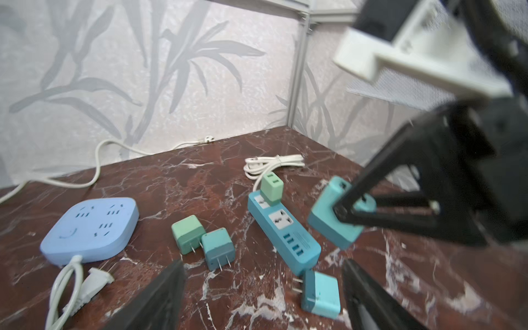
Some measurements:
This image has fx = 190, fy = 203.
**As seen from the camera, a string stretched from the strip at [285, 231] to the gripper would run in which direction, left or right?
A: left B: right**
A

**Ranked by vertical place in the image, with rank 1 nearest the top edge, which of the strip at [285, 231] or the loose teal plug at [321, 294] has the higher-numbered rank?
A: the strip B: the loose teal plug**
B

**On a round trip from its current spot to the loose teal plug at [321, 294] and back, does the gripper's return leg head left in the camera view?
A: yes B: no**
A

